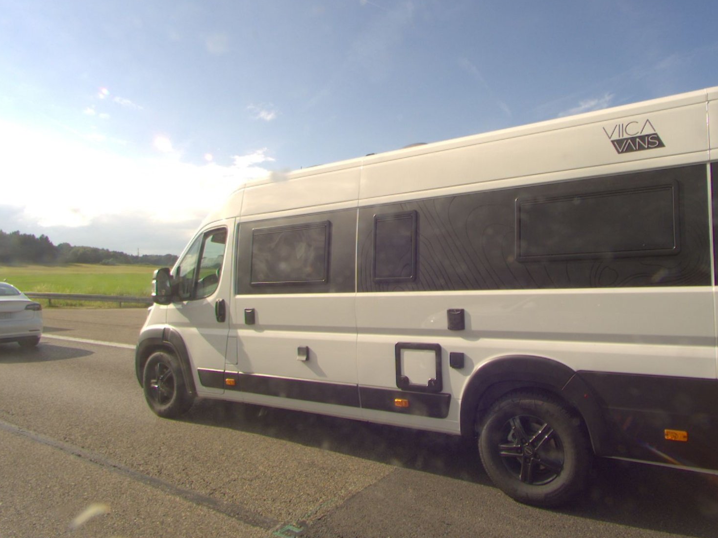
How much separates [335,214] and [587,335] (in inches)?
85.0

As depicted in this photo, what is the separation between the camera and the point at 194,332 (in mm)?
5050

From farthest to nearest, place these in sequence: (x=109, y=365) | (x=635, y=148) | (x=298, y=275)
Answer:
1. (x=109, y=365)
2. (x=298, y=275)
3. (x=635, y=148)

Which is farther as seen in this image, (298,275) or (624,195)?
(298,275)

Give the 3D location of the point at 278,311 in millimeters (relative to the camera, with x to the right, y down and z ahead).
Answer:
(-713, 361, 4338)

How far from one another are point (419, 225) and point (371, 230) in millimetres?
400

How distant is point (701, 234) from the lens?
2.50m

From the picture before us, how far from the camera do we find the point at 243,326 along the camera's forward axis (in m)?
4.64

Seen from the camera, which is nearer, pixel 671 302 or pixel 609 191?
pixel 671 302

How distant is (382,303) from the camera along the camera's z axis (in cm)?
368

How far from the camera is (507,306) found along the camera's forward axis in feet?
10.2

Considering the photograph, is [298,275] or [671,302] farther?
[298,275]

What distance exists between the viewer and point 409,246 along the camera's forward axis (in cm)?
399

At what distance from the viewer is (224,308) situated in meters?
4.70

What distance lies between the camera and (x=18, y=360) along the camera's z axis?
927 centimetres

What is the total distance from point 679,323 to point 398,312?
1.82m

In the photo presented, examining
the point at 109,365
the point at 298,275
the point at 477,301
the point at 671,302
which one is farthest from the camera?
the point at 109,365

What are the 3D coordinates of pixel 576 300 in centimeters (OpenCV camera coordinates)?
(134, 18, 286)

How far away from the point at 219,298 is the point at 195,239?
770mm

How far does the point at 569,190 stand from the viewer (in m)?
2.92

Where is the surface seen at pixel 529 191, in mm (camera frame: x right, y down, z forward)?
(1103, -480, 3048)

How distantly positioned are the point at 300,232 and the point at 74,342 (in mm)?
9766

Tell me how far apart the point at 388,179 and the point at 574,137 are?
55.1 inches
